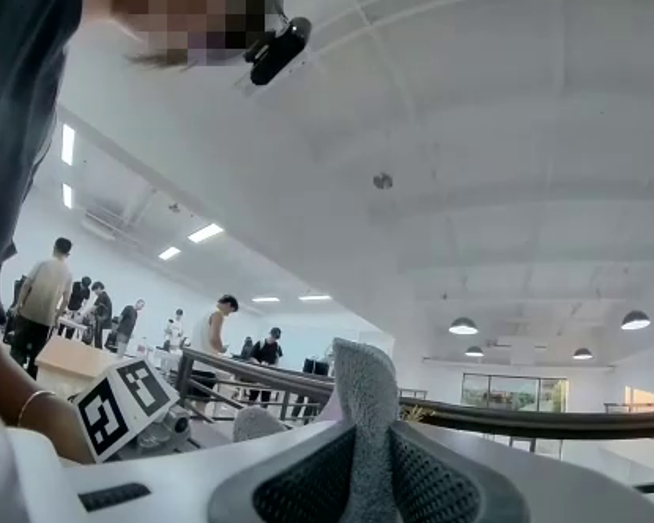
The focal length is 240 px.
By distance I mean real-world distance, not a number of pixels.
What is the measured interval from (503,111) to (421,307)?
207.80 inches

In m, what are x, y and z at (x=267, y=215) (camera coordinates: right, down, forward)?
(-0.655, -0.512, 2.675)

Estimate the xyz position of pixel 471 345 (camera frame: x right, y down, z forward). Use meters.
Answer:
(4.159, 2.352, 5.753)

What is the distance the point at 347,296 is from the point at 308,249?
1145 millimetres

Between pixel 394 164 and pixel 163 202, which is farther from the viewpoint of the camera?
pixel 163 202

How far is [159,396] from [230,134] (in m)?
2.615

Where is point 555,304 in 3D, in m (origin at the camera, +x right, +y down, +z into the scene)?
(5.333, 0.802, 4.000)

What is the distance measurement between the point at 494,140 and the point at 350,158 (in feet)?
5.777

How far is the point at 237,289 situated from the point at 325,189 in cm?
445.4

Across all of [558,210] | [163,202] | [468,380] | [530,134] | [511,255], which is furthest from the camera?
[468,380]

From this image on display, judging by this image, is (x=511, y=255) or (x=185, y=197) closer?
(x=185, y=197)

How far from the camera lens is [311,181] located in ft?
10.350

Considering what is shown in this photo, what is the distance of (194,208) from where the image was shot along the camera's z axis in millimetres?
2213

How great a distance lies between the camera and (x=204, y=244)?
581.9 centimetres

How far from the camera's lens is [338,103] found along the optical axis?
8.138ft

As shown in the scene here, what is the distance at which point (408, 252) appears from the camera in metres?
4.659

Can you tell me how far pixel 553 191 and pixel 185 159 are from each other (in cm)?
421.3

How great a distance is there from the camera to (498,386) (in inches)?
198.56

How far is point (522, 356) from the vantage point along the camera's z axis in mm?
4702

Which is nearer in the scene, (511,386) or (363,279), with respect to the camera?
(363,279)

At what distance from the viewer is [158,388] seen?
206mm

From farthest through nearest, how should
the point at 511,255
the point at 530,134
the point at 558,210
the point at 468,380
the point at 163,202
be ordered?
the point at 468,380 > the point at 163,202 > the point at 511,255 > the point at 558,210 > the point at 530,134

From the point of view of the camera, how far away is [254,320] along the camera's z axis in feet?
22.207
